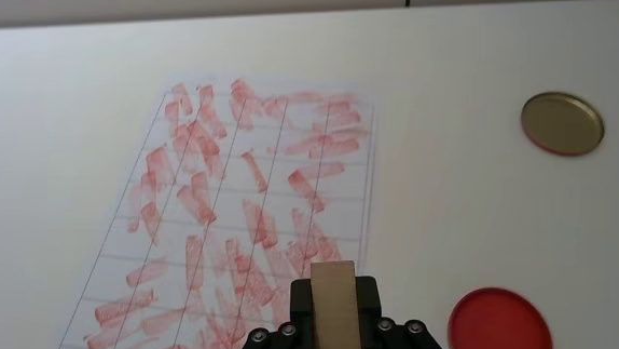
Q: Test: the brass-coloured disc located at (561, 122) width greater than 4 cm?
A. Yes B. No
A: A. Yes
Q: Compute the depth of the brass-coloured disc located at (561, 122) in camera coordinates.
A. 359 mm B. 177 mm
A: A. 359 mm
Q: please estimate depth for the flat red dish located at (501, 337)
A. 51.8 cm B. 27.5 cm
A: B. 27.5 cm
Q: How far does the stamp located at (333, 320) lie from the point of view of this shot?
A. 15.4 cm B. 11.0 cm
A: A. 15.4 cm
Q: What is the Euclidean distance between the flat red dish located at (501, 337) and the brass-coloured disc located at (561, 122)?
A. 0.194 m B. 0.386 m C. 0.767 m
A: A. 0.194 m
